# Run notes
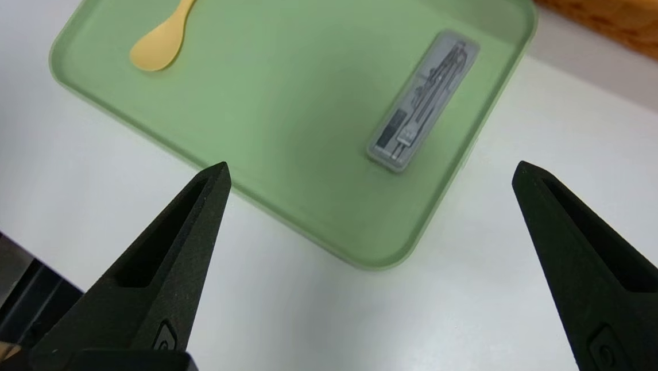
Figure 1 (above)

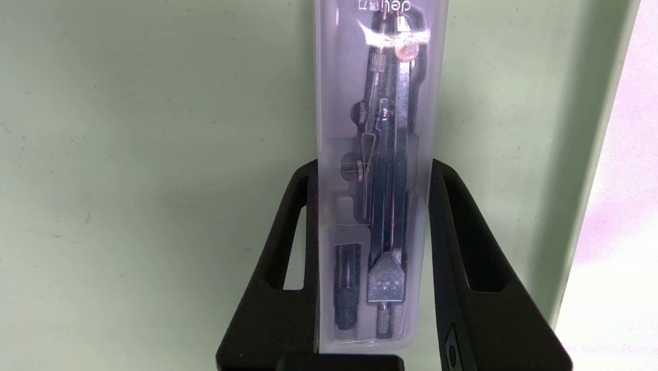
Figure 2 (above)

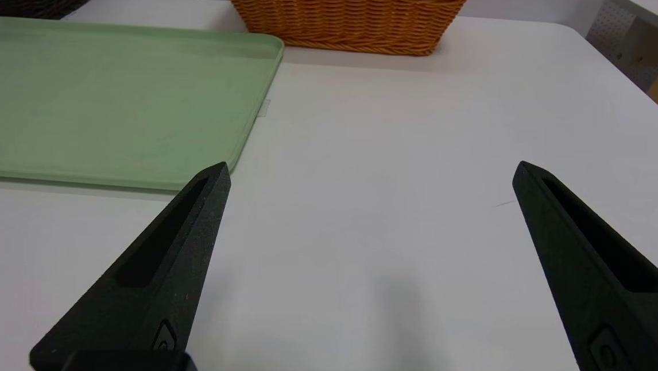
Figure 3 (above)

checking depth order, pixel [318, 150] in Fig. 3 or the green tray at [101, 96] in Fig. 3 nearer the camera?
Pixel [318, 150] in Fig. 3

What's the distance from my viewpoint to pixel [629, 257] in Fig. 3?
About 3 in

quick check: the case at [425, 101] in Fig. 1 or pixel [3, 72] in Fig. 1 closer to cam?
The case at [425, 101] in Fig. 1

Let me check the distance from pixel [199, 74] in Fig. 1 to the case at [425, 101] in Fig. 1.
About 8 in

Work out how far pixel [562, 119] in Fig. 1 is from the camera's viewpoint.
About 12 in

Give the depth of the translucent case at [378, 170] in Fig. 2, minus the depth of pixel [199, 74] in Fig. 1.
-8 in

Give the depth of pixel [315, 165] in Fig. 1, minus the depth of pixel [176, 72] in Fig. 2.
8 in

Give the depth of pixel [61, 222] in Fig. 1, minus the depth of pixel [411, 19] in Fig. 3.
-2 in

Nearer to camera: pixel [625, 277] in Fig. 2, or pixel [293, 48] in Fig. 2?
Pixel [293, 48] in Fig. 2

